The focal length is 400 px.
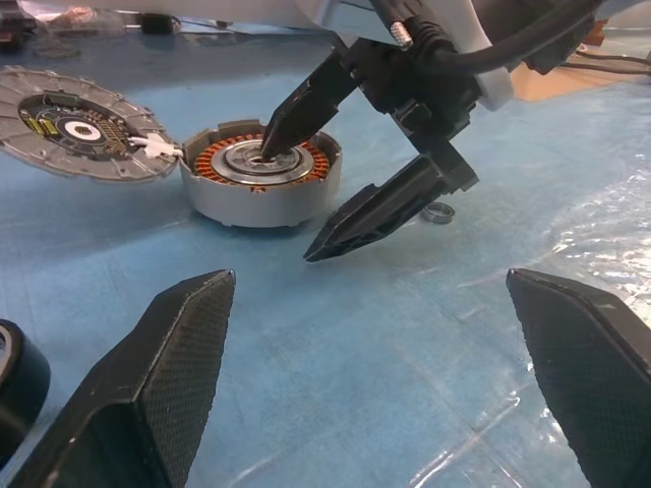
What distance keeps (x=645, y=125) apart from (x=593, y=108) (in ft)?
0.21

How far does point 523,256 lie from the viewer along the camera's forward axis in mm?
233

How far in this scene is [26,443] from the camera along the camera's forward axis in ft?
0.42

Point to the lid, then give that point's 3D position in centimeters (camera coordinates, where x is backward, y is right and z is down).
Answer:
[76,121], at (-20.0, -12.8, -6.5)

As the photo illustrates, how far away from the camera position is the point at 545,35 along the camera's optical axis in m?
0.10

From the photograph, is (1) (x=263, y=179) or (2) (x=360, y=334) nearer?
(2) (x=360, y=334)

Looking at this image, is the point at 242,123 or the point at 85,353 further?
the point at 242,123

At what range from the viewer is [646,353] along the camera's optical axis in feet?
0.20

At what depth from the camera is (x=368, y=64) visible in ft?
0.56

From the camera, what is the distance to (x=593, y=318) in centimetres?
7.0

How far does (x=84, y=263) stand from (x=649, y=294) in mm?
298

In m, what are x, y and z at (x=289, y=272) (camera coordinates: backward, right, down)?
(-0.205, -0.019, 0.013)

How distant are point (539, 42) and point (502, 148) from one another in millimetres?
285

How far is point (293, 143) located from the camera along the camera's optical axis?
0.739 ft

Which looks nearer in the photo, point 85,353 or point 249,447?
point 249,447

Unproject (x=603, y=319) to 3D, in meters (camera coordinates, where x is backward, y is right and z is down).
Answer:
(-0.069, 0.048, 0.013)

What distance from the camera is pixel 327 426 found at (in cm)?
14.3

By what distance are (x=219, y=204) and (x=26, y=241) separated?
0.11m

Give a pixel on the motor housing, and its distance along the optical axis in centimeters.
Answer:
(258, 182), 21.2 centimeters
